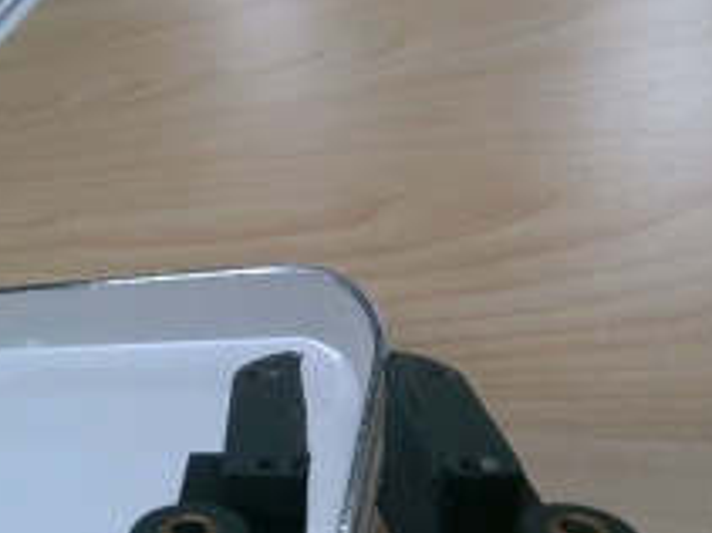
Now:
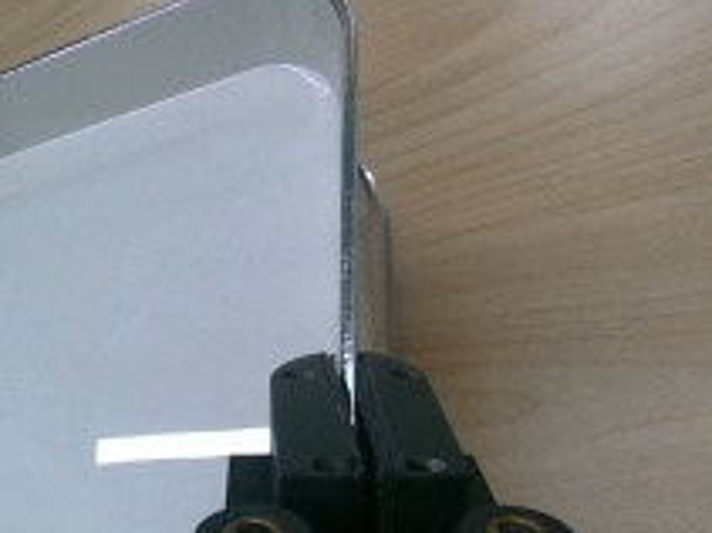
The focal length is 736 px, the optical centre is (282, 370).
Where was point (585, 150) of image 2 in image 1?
[621, 368]
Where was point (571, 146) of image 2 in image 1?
[607, 360]
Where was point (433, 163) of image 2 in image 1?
[459, 341]
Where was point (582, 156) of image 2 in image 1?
[616, 374]
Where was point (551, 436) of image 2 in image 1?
out of view
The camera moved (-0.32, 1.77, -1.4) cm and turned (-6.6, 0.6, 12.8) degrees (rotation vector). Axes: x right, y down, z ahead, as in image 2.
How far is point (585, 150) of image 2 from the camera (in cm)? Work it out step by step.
Match in image 1: (621, 368)
Lens distortion: small
With the camera's turn undone = (621, 368) rotated by (6.6, -0.6, -12.8) degrees = (598, 209)
Disparity in y = 209 − 150 = 59 px
Pixels from centre = 209 − 370 = -161 px
Depth = (focal length × move down − pixels from centre × move ahead) / disparity = (736 × 1.77 − (-161) × (-1.4)) / 59 = (1302.72 − 225.4) / 59 = 1077.32 / 59 = 18.3 cm
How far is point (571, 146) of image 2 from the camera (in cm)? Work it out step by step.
Match in image 1: (607, 360)
Lens distortion: small
With the camera's turn undone = (607, 360) rotated by (6.6, -0.6, -12.8) degrees = (582, 204)
Disparity in y = 204 − 146 = 58 px
Pixels from centre = 204 − 370 = -166 px
Depth = (focal length × move down − pixels from centre × move ahead) / disparity = (736 × 1.77 − (-166) × (-1.4)) / 58 = (1302.72 − 232.4) / 58 = 1070.32 / 58 = 18.5 cm
